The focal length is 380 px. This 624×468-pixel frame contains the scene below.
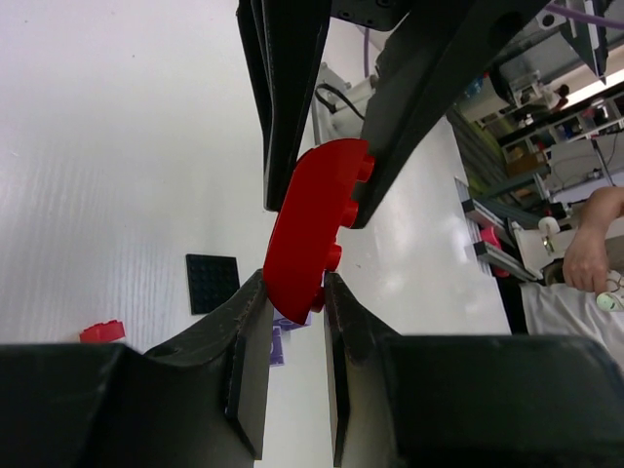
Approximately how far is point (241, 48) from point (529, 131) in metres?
5.453

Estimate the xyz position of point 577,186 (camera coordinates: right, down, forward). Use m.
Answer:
(2.151, -0.392, 3.108)

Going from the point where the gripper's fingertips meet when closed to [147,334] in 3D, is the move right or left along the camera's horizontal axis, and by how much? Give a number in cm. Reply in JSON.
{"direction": "left", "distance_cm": 10.7}

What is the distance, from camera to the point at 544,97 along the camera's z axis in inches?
173.74

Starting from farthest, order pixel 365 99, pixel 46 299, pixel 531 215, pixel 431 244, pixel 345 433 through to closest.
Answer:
pixel 531 215 > pixel 431 244 > pixel 365 99 > pixel 46 299 > pixel 345 433

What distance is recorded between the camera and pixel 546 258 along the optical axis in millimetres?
1045

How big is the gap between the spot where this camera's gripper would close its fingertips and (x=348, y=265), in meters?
0.309

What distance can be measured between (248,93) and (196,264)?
0.736ft

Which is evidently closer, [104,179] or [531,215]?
[104,179]

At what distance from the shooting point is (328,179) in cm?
11.8

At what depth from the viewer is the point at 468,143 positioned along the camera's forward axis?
193.59 inches

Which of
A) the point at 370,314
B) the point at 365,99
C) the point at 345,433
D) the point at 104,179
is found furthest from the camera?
the point at 365,99

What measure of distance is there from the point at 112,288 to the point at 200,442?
0.219m

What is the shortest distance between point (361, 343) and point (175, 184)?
0.900 ft

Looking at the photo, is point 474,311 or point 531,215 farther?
point 531,215

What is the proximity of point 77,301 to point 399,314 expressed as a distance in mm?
380

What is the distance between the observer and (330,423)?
353 millimetres

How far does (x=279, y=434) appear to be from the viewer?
0.308 meters

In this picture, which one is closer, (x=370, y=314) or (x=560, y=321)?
(x=370, y=314)

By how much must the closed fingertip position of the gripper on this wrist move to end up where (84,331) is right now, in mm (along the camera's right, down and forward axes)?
(-132, 39, 77)

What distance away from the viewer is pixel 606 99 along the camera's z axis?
157.41 inches

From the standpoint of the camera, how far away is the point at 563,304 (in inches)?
41.23

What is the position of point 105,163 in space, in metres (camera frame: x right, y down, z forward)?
(-0.152, -0.052, 0.275)

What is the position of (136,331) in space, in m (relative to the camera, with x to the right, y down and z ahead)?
(-0.119, 0.064, 0.251)

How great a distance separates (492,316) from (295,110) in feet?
2.637

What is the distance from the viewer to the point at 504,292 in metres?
1.032

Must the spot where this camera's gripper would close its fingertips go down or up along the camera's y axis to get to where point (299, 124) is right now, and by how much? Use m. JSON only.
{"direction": "up", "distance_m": 0.052}
